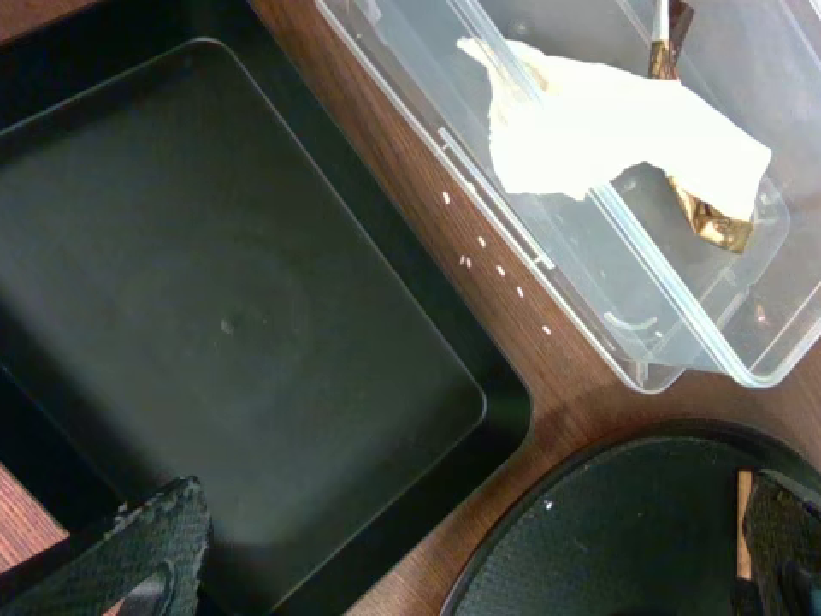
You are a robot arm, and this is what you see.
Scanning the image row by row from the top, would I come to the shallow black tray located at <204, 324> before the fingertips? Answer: yes
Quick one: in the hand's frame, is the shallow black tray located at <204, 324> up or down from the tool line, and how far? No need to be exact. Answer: down by 5 cm
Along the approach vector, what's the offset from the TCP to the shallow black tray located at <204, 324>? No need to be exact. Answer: roughly 17 cm
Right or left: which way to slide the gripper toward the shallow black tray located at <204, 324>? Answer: left
